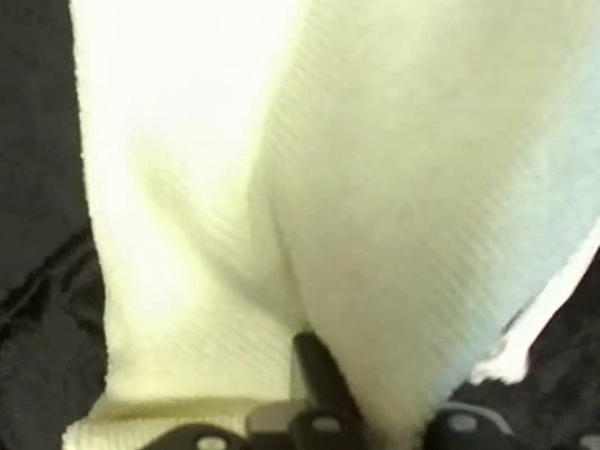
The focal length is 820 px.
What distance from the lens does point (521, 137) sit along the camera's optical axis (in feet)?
0.47

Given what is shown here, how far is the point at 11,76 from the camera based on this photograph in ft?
1.09

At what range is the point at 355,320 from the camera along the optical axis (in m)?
0.16

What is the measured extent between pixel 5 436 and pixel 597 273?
290 millimetres

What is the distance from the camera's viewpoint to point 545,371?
39.1 centimetres

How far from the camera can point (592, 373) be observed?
0.39m

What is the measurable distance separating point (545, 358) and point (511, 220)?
0.874ft

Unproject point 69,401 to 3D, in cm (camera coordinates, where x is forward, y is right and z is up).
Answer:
(38.7, -11.4, -8.7)

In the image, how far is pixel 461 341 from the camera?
0.14 m

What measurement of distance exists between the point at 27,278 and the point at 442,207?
0.26 m

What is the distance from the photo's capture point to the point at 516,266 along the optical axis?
0.465 ft

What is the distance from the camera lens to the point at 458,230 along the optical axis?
145 millimetres

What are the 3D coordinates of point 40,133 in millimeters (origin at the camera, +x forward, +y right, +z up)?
(343, -111, 39)

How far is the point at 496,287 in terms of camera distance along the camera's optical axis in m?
0.14

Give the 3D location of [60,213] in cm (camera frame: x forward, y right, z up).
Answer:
(35.5, -10.7, 0.5)

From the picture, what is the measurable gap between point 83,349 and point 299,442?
0.915ft
